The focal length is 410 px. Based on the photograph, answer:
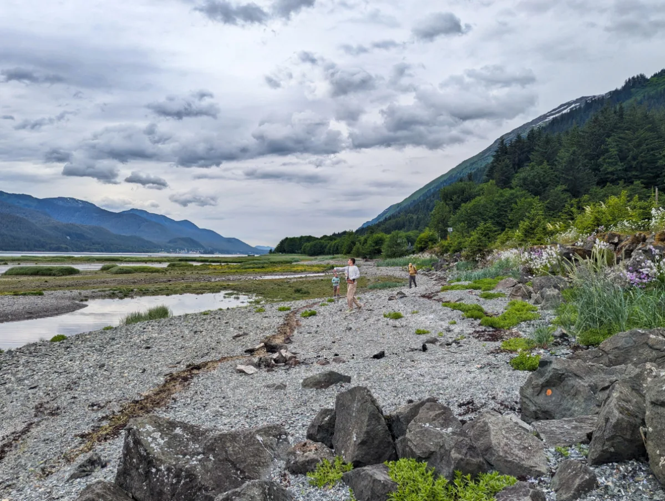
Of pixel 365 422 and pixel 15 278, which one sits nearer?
pixel 365 422

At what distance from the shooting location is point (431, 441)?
21.1 ft

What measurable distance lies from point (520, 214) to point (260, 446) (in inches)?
2666

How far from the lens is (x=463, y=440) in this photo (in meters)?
6.30

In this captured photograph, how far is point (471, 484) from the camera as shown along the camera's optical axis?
5.70 meters

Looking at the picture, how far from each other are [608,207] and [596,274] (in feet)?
69.2

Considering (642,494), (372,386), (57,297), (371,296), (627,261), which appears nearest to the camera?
(642,494)

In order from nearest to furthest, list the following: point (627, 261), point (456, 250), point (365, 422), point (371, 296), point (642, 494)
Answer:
1. point (642, 494)
2. point (365, 422)
3. point (627, 261)
4. point (371, 296)
5. point (456, 250)

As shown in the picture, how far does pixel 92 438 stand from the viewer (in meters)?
10.8

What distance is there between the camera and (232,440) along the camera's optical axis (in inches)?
291

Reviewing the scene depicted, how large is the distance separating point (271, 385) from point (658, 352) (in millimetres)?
9819

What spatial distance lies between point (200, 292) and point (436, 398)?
47898 mm

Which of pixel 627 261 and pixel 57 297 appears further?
pixel 57 297

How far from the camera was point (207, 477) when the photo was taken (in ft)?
22.0

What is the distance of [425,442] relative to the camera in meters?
6.44

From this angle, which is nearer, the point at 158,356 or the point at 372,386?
the point at 372,386

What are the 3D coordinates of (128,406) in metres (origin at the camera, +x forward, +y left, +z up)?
(13.07, 6.48, -4.95)

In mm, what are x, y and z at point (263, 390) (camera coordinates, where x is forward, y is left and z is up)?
(12438, 2077, -4220)

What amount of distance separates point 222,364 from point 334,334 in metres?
6.33

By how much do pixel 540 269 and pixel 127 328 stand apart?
25623 millimetres

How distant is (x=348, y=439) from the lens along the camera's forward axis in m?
7.29

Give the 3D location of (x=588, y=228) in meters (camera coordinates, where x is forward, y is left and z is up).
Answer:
(29.36, -18.26, 1.54)

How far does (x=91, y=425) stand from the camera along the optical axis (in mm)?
11891
